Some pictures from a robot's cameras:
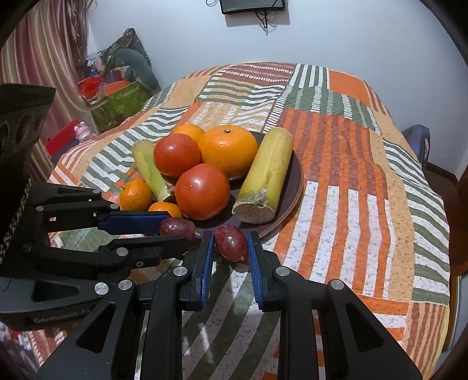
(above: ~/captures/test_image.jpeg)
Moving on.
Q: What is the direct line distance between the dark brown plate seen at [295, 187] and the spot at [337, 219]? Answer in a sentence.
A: The distance from the dark brown plate seen at [295, 187] to the spot at [337, 219] is 0.051 meters.
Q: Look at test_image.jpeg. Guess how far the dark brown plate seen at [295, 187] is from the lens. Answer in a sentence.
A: Judging by eye, the dark brown plate seen at [295, 187] is 0.160 meters from the camera.
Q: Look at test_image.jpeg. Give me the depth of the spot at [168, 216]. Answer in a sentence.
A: The depth of the spot at [168, 216] is 0.137 meters.
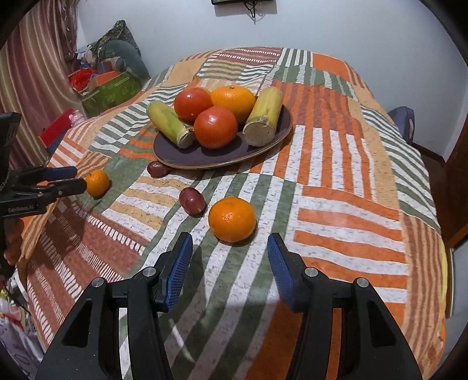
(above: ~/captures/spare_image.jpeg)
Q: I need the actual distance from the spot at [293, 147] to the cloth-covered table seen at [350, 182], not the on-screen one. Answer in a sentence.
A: In the real scene, the spot at [293, 147] and the cloth-covered table seen at [350, 182] are separated by 0.073 meters, point to point.
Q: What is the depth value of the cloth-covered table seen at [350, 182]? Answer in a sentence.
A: From where the picture was taken, the cloth-covered table seen at [350, 182] is about 0.152 meters away.
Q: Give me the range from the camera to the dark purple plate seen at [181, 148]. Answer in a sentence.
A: In this image, the depth of the dark purple plate seen at [181, 148] is roughly 0.228 meters.
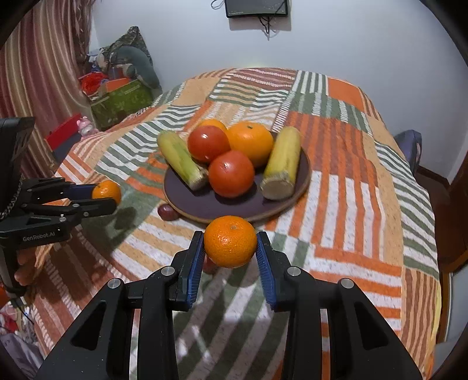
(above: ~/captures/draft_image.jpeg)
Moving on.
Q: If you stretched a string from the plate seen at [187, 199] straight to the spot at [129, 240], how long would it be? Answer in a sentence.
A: The direct distance between the plate seen at [187, 199] and the spot at [129, 240] works out to 0.086 meters.
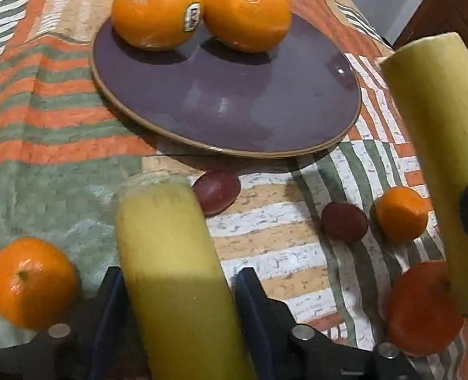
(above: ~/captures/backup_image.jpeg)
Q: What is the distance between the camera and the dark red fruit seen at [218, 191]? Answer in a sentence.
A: From the lens, the dark red fruit seen at [218, 191] is about 0.136 meters away.
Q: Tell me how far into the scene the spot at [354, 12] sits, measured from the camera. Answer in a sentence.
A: The camera sees the spot at [354, 12] at a depth of 0.403 meters.
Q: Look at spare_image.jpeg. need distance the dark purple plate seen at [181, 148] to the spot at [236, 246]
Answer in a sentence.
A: The distance of the dark purple plate seen at [181, 148] from the spot at [236, 246] is about 0.154 meters.
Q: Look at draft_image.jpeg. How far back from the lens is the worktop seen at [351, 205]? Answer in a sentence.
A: The camera sees the worktop seen at [351, 205] at a depth of 0.173 meters.
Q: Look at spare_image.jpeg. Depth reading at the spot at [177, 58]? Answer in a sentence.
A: The range from the camera to the spot at [177, 58] is 1.122 meters.
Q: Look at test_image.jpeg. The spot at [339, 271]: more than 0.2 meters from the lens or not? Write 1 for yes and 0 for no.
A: 0
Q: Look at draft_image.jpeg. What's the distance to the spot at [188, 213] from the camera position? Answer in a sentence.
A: The spot at [188, 213] has a depth from the camera of 0.187 meters.
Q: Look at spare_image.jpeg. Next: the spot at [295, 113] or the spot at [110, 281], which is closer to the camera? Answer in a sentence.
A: From the camera's viewpoint, the closer of the spot at [295, 113] and the spot at [110, 281] is the spot at [110, 281].
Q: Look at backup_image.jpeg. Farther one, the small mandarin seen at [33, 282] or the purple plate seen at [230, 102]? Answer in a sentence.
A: Of the small mandarin seen at [33, 282] and the purple plate seen at [230, 102], the one sitting further away is the purple plate.
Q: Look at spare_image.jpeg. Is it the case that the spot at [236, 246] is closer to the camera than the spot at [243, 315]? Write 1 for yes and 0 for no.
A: 0
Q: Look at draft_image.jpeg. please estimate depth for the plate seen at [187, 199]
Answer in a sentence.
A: Looking through the camera, the plate seen at [187, 199] is about 0.214 meters away.
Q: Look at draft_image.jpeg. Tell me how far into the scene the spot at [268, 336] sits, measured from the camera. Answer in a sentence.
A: The camera sees the spot at [268, 336] at a depth of 0.103 meters.
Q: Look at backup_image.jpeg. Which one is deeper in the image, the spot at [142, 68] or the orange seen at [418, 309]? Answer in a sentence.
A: Given the orange seen at [418, 309] and the spot at [142, 68], the farther one from the lens is the spot at [142, 68].
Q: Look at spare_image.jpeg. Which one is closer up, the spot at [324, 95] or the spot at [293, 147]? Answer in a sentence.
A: Between the spot at [324, 95] and the spot at [293, 147], the one closer to the camera is the spot at [293, 147].
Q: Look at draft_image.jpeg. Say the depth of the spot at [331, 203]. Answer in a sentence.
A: The camera is separated from the spot at [331, 203] by 0.179 meters.
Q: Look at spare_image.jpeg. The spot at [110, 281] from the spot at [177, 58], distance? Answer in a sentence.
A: Measured in 3D, the distance from the spot at [110, 281] to the spot at [177, 58] is 1.584 meters.
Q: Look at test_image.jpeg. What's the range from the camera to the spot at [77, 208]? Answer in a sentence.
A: From the lens, the spot at [77, 208] is about 0.093 meters away.
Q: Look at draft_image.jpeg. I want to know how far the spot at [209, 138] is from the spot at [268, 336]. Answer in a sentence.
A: The 3D distance between the spot at [209, 138] and the spot at [268, 336] comes to 0.198 meters.
